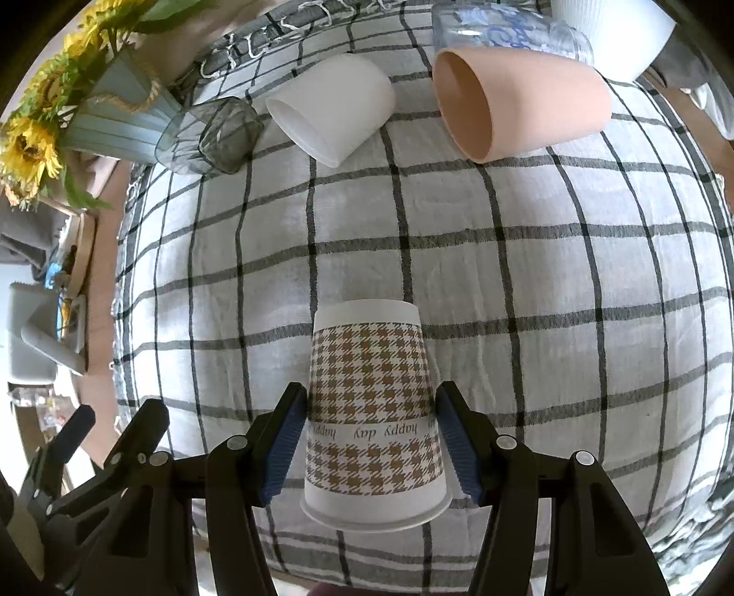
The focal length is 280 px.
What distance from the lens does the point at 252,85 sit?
221 mm

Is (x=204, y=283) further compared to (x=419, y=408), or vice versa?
(x=204, y=283)

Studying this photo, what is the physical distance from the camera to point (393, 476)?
88 mm

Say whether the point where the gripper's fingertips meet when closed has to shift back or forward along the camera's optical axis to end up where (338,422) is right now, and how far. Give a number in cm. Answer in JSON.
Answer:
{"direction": "back", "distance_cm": 3.1}

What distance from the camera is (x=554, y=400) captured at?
12.8cm

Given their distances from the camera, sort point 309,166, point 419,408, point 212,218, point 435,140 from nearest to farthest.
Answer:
1. point 419,408
2. point 435,140
3. point 309,166
4. point 212,218

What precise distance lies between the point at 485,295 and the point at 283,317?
0.123m

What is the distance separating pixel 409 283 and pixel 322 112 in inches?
4.29

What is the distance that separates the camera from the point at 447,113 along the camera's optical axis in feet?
0.482

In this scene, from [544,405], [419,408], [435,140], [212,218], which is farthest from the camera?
[212,218]

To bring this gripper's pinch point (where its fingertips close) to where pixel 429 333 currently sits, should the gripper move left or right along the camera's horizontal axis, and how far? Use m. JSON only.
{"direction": "right", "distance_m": 0.031}

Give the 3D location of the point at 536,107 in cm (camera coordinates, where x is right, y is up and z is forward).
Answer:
(8.2, 10.3, 9.3)

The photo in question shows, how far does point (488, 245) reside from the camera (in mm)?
146

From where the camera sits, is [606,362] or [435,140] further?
[435,140]

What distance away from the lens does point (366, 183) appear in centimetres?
16.9

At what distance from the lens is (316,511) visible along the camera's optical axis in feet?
0.296

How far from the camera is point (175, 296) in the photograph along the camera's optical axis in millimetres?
209

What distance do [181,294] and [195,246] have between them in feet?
0.142

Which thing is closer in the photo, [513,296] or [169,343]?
[513,296]

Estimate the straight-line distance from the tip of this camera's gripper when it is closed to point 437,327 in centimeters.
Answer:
5.1

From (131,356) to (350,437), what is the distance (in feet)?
0.951

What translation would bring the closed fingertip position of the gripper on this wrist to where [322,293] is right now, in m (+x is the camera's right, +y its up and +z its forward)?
(-0.031, 0.049, 0.041)

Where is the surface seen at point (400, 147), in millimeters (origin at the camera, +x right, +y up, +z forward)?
(20, 113, 166)

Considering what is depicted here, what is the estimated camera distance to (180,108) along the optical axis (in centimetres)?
23.8

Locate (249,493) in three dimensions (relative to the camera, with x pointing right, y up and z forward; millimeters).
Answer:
(-32, -47, 58)

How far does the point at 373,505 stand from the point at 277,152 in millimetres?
241

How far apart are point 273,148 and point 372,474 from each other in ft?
0.776
